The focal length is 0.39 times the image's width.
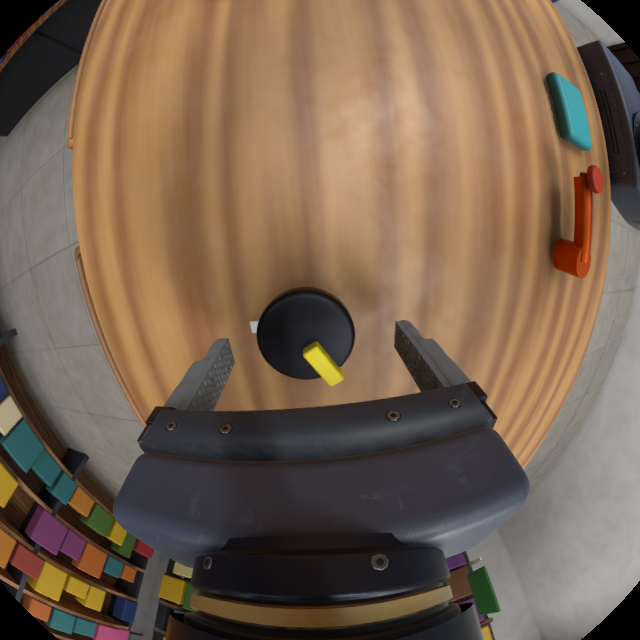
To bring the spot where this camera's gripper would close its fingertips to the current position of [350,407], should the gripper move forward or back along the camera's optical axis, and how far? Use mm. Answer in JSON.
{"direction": "back", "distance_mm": 90}

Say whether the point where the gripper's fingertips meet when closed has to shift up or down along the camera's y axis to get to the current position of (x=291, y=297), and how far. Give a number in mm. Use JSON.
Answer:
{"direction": "up", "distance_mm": 29}

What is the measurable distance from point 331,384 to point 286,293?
0.230 feet

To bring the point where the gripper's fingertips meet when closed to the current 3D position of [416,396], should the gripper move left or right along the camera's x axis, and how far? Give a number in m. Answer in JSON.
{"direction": "right", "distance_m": 0.036}

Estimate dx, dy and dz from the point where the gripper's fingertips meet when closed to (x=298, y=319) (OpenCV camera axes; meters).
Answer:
(-0.009, -0.016, -0.004)

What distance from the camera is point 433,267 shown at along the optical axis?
184mm

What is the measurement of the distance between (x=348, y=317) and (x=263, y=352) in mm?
63

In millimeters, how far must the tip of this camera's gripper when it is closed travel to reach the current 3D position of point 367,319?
59

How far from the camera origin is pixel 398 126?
14.0 centimetres

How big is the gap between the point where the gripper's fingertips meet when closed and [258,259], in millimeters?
74

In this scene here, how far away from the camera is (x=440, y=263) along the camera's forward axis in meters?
0.18

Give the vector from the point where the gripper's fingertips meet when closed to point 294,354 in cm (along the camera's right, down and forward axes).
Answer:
(-1.2, 0.8, 0.6)

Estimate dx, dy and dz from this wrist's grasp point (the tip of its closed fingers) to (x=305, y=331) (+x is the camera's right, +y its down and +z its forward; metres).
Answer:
(-0.004, -0.008, 0.000)

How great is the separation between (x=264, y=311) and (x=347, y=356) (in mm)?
65

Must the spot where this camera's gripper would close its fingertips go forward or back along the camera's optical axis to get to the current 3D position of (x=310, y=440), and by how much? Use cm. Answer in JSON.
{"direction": "back", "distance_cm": 10.1}

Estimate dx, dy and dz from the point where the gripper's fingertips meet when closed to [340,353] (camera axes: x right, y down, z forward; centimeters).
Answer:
(1.9, 0.8, 0.7)

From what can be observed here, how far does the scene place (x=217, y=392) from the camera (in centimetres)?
12.9

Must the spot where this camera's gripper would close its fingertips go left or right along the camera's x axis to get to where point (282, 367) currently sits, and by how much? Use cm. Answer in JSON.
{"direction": "left", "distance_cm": 2.1}

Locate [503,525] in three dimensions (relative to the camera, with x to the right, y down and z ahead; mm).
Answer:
(3943, 4415, 2961)

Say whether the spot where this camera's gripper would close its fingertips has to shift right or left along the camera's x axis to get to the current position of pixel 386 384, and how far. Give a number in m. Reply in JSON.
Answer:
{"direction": "right", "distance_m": 0.069}
